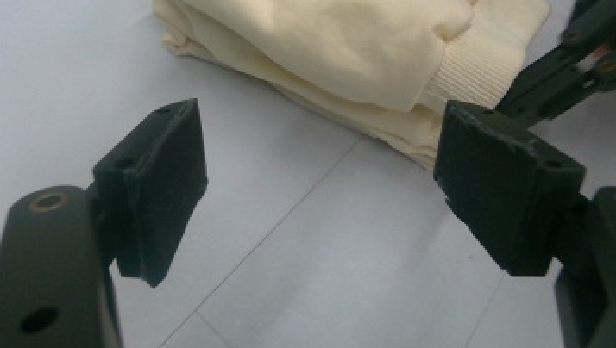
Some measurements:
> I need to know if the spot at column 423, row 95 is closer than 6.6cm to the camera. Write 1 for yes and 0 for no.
0
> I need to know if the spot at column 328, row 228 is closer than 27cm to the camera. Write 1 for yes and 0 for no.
1
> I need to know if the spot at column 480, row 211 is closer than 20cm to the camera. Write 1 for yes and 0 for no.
1
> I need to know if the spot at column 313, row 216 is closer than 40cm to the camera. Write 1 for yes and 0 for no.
1
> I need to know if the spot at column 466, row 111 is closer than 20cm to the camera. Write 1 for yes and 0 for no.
1
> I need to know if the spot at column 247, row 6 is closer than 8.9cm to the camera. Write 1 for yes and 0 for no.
0
